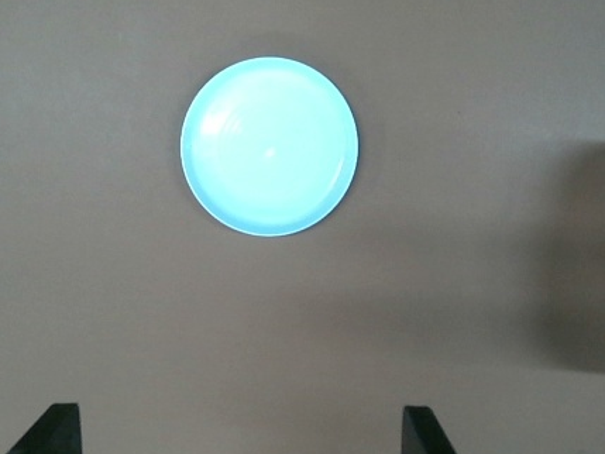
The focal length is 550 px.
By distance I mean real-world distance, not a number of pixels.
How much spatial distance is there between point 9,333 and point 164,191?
24.4 centimetres

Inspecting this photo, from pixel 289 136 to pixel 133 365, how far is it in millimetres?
313

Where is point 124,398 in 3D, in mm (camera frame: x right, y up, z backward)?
(-204, -197, -616)

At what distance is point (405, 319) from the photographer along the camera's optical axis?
0.617 meters

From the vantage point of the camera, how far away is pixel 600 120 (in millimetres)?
598

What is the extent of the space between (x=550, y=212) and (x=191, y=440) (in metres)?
0.479

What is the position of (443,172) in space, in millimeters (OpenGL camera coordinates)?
(152, 59, -599)

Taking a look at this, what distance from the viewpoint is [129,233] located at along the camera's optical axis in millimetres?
594

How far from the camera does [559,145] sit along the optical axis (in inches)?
23.62

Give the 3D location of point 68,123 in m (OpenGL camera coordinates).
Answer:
(-0.253, 0.112, -0.578)

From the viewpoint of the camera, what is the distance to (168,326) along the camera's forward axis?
608 millimetres

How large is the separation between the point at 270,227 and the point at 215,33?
21.4cm

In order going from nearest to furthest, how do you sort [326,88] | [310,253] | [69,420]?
1. [69,420]
2. [326,88]
3. [310,253]

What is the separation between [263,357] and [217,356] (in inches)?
2.01

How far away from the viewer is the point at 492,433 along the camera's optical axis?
636mm

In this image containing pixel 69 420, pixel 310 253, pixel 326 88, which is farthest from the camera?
pixel 310 253

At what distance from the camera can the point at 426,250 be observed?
1.997 ft

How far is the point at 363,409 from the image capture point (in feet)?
2.059

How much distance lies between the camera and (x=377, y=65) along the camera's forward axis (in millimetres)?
583

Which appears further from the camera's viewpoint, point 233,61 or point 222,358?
point 222,358

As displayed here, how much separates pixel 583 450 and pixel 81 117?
2.233 ft

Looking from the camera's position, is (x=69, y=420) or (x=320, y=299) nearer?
(x=69, y=420)

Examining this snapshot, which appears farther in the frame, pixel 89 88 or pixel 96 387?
pixel 96 387
